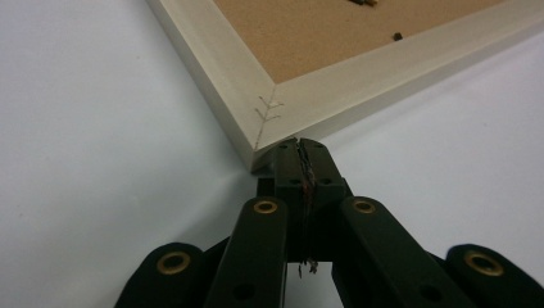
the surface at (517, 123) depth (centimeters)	16
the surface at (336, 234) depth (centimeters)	8
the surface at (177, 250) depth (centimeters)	6
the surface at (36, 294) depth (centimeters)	9
